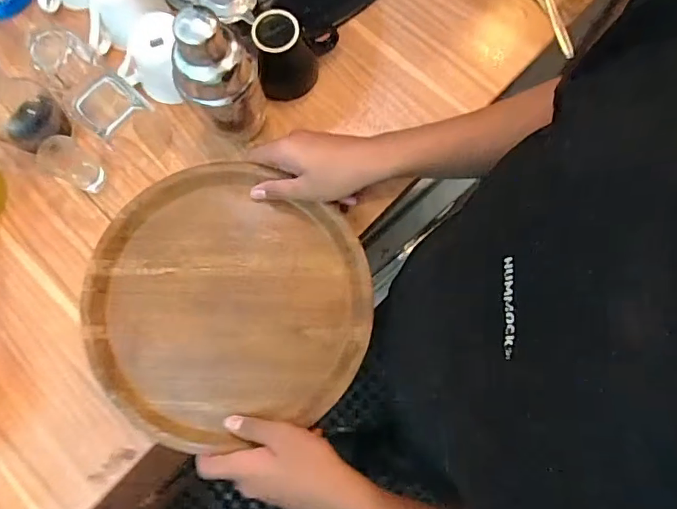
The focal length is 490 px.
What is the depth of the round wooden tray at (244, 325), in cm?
51.7
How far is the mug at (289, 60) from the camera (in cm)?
55.7
